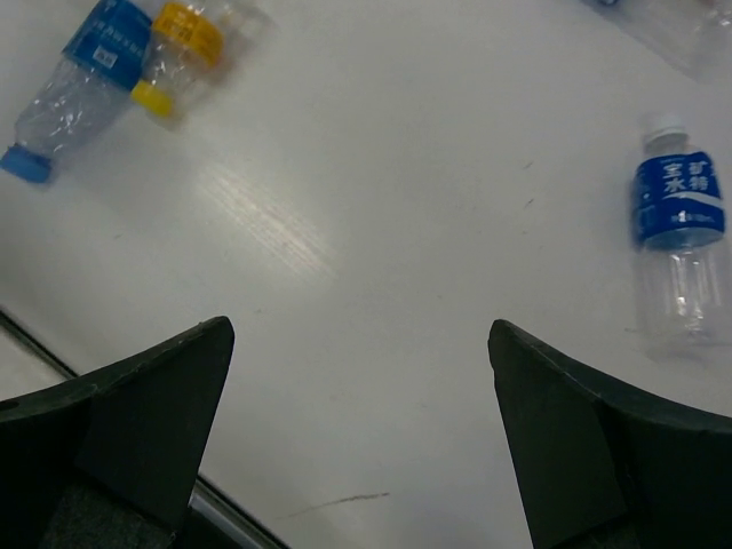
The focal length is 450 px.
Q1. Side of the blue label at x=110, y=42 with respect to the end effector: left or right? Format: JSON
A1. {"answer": "left"}

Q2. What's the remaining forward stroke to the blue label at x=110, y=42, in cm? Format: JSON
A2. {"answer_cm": 30.5}

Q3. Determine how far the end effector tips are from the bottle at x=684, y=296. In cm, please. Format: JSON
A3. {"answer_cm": 38.8}

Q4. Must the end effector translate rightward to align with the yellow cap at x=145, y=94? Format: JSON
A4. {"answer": false}

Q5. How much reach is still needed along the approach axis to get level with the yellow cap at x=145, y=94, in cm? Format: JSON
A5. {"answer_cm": 28.4}

